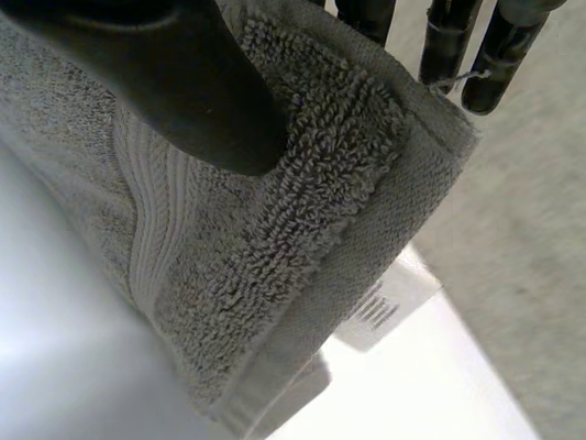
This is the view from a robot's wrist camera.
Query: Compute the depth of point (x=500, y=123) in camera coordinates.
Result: Approx. 0.644m.
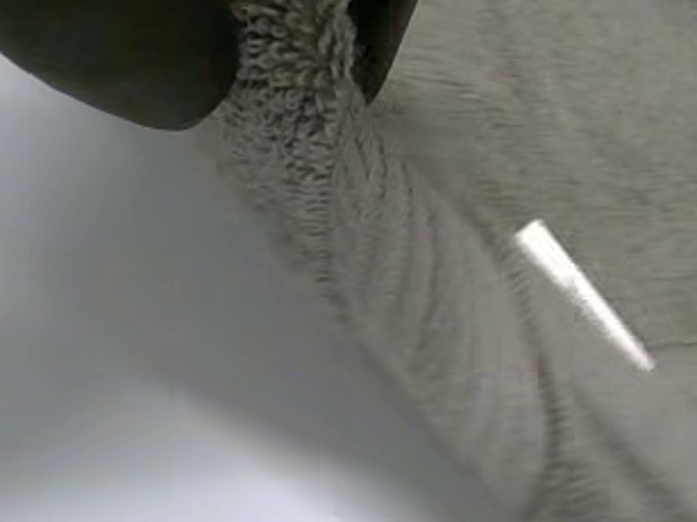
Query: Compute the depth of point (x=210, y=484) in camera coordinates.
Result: Approx. 0.174m.
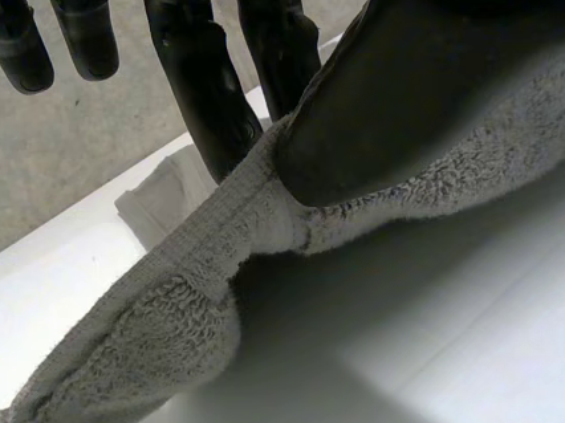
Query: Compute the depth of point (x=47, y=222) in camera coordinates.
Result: Approx. 0.612m.
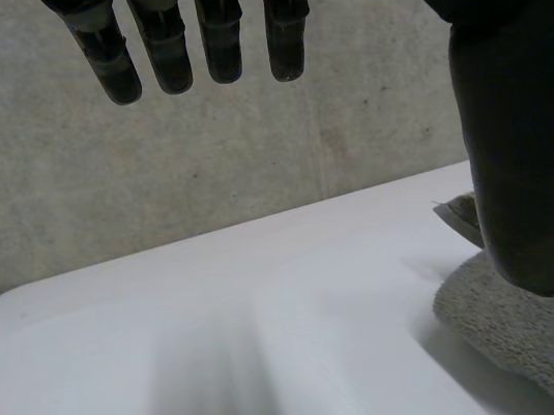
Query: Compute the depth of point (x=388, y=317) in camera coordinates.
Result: Approx. 0.381m.
